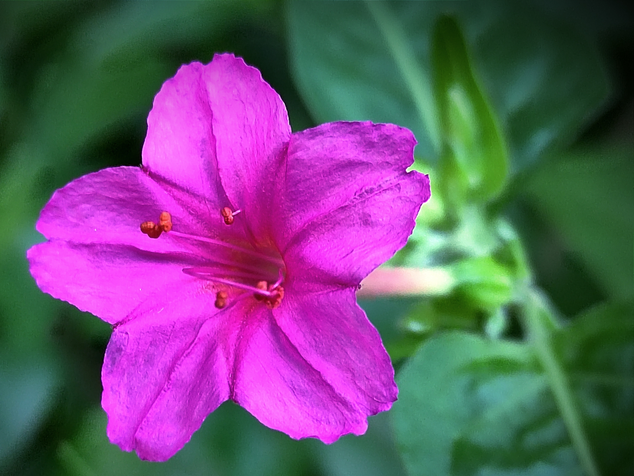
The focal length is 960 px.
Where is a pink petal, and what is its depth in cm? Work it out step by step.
Position in the image: (120, 211)
Opposite edges: (45, 206), (242, 233)
Size in the image = sqrt((242 - 45)^2 + (233 - 206)^2) = 199 px
Actual size ≈ 1.4 cm
Depth = focal length * actual size / size in the image = 960 * 1.4 / 199 = 6.8 cm
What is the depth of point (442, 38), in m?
0.076
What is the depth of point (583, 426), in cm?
7.5
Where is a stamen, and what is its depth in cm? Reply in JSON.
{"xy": [226, 246], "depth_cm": 7.1}
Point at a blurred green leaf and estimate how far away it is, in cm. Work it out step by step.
Position in the image: (464, 122)
Opposite edges: (444, 16), (479, 200)
Size in the image = sqrt((479 - 444)^2 + (200 - 16)^2) = 187 px
Actual size ≈ 1.5 cm
Depth = focal length * actual size / size in the image = 960 * 1.5 / 187 = 7.7 cm
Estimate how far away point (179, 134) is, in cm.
6.5
